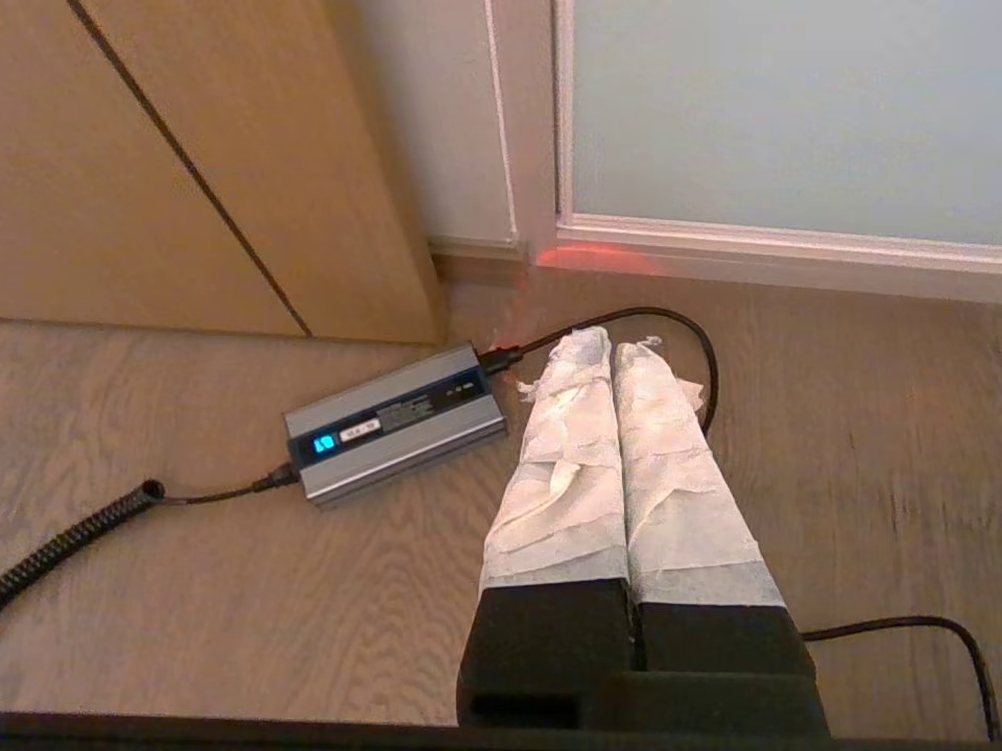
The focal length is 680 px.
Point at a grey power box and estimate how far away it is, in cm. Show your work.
Pixel: (420, 413)
Edge pixels: (294, 463), (489, 386)
Apparent span = √((489 − 294)² + (463 − 386)²) = 210 px
Real span ≈ 21.8 cm
Depth = focal length × real span ÷ apparent span = 680 × 21.8 ÷ 210 = 70.6 cm
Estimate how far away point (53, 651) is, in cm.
68.9
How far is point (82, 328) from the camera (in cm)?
84.4
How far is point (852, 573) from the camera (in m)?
0.69
